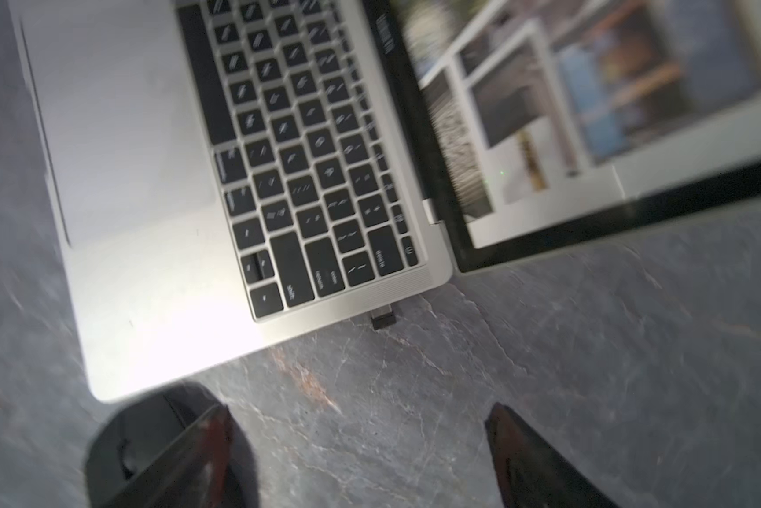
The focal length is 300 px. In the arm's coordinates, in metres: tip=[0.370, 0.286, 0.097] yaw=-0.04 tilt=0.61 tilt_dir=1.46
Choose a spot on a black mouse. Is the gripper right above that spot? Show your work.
Black mouse: pixel (141, 430)
Going straight down, the gripper lands at: (351, 368)
Offset right in the picture ≈ -0.110 m
Offset up in the picture ≈ -0.026 m
Picture right, in the arm's axes = (cos(yaw), sin(yaw)) = (cos(-0.04), sin(-0.04)) = (0.999, -0.040)
Picture up, in the arm's axes = (-sin(yaw), cos(yaw)) = (0.040, 0.999)
Move = offset right × picture right + offset up × picture up = -0.110 × (0.999, -0.040) + (-0.026) × (0.040, 0.999) = (-0.111, -0.022) m
New position = tip + move = (0.370, 0.286) + (-0.111, -0.022) = (0.259, 0.264) m
Distance to move = √((-0.111)² + (-0.022)²) = 0.113 m
Lined up (within 0.02 m)? 0.113 ≥ 0.02, so no
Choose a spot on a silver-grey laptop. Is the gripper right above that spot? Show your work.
Silver-grey laptop: pixel (306, 155)
Going straight down, the gripper lands at: (351, 368)
Offset right in the picture ≈ -0.031 m
Offset up in the picture ≈ 0.120 m
Picture right, in the arm's axes = (cos(yaw), sin(yaw)) = (cos(-0.04), sin(-0.04)) = (0.999, -0.040)
Picture up, in the arm's axes = (-sin(yaw), cos(yaw)) = (0.040, 0.999)
Move = offset right × picture right + offset up × picture up = -0.031 × (0.999, -0.040) + 0.120 × (0.040, 0.999) = (-0.026, 0.121) m
New position = tip + move = (0.370, 0.286) + (-0.026, 0.121) = (0.344, 0.407) m
Distance to move = √((-0.026)² + 0.121²) = 0.124 m
Lined up (within 0.02 m)? 0.124 ≥ 0.02, so no
